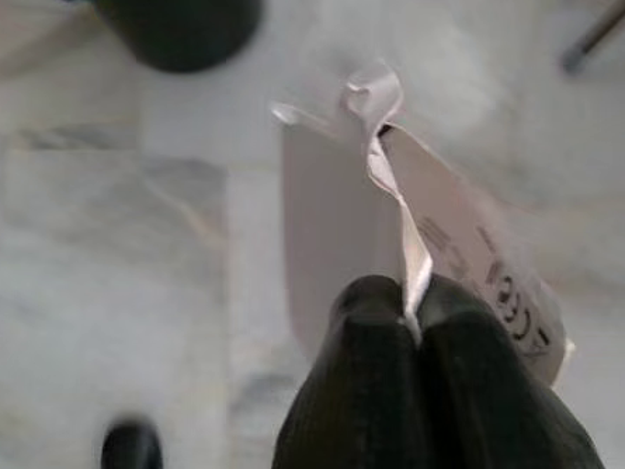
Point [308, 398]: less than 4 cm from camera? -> no
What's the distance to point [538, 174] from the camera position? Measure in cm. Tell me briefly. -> Point [538, 174] sits 82.4 cm from the camera.
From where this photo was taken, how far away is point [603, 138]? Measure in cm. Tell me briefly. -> The depth of point [603, 138] is 84.2 cm.
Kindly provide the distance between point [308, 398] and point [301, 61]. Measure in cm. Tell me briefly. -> Straight-line distance, point [308, 398] to point [301, 61]: 85.7 cm.
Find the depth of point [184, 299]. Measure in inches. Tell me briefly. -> The range from the camera to point [184, 299] is 30.1 in.
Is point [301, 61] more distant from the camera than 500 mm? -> yes
